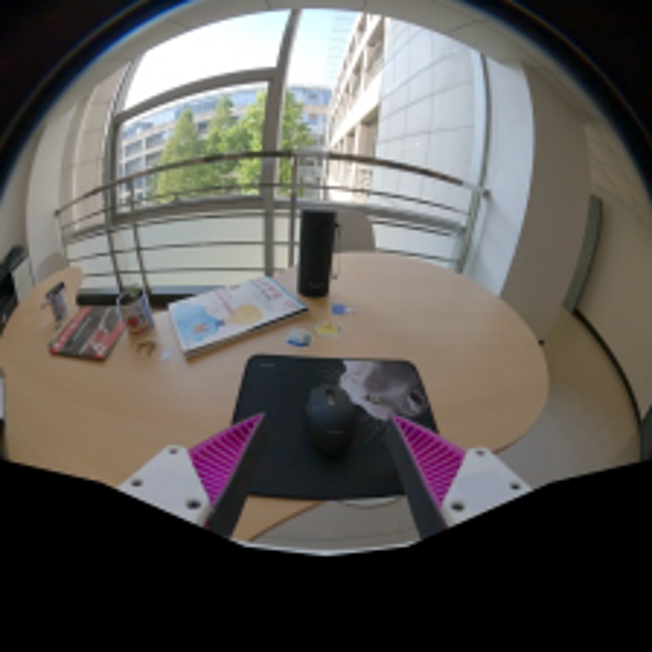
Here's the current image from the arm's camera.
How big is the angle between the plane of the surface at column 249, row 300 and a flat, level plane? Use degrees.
1
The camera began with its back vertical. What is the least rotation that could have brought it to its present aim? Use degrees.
36
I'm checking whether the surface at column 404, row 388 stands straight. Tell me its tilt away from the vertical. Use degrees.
89
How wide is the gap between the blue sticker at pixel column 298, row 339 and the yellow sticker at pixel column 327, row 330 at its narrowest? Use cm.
2
